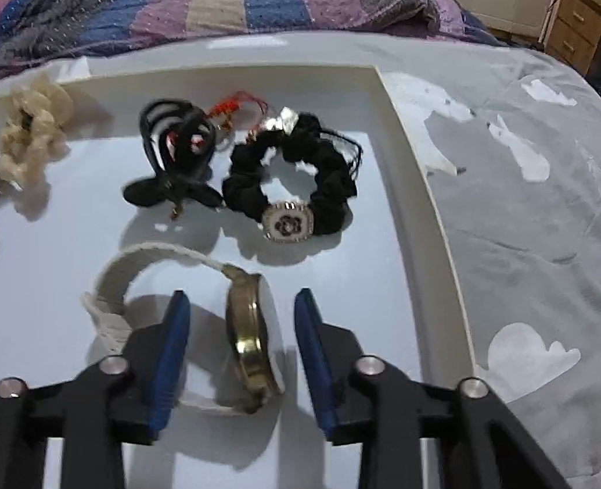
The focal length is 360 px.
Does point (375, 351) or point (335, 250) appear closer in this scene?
point (375, 351)

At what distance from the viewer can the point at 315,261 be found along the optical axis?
0.16m

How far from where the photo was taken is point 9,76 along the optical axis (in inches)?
28.65

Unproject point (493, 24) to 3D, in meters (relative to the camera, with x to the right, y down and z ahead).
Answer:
(1.515, -1.516, 1.987)

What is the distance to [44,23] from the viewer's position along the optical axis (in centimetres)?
85.3

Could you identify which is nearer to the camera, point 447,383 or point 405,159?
point 447,383

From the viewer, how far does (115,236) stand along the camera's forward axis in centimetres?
16.1

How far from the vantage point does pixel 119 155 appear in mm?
190

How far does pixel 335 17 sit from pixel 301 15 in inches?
3.47

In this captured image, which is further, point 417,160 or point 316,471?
point 417,160

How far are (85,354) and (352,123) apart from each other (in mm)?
193

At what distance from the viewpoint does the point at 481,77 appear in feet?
0.85

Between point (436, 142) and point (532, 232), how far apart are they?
0.08 m

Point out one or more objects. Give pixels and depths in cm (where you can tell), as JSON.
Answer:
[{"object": "wooden desk", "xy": [586, 15]}, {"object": "white strap", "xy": [123, 282], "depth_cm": 13.2}, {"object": "brass case", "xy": [252, 338], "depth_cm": 10.1}, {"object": "black scrunchie", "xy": [291, 183], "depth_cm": 18.5}]

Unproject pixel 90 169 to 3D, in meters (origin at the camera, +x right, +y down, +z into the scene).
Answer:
(-0.124, -0.043, 0.183)

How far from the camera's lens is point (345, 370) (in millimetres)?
82

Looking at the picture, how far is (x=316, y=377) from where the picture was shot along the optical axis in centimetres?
8.5

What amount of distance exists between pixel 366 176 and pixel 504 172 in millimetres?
97
